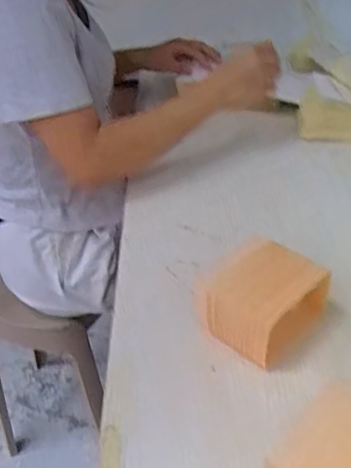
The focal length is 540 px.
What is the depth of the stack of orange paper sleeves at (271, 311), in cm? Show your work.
Endpoints: (220, 341), (305, 256)
Physical size ≈ 11.5 cm
Size in pixels = √((305 − 220)² + (341 − 256)²) = 120 px
Depth = focal length × physical size / size in pixels = 540 × 11.5 / 120 = 51.8 cm
